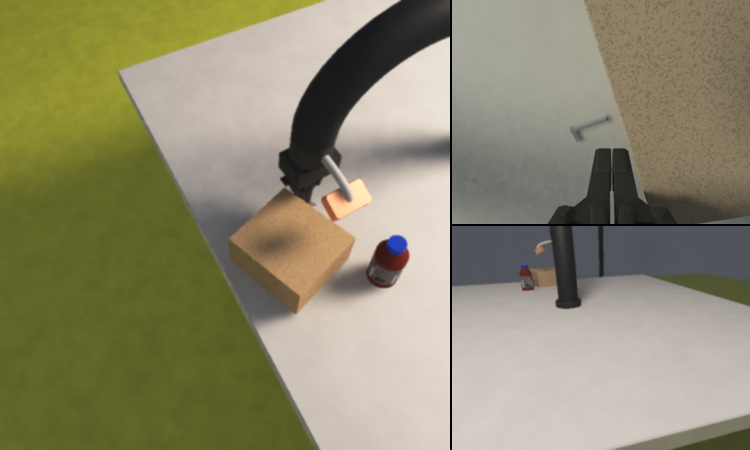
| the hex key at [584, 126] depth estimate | 17.8 centimeters |
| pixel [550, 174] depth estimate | 21.0 centimeters |
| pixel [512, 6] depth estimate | 14.6 centimeters |
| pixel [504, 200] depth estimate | 23.0 centimeters |
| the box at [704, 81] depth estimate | 8.3 centimeters |
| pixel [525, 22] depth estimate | 14.9 centimeters |
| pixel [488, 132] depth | 19.3 centimeters |
